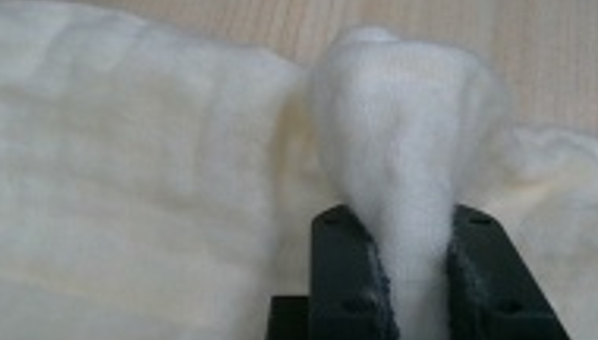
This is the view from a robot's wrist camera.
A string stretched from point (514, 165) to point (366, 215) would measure 2.8 centimetres.
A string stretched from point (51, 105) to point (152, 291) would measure 3.5 centimetres.
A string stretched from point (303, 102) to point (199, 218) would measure 2.7 centimetres.
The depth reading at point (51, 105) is 10.8 centimetres.
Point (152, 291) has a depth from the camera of 9.5 centimetres.
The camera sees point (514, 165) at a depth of 10.8 centimetres.
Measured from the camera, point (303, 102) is 11.4 centimetres away.
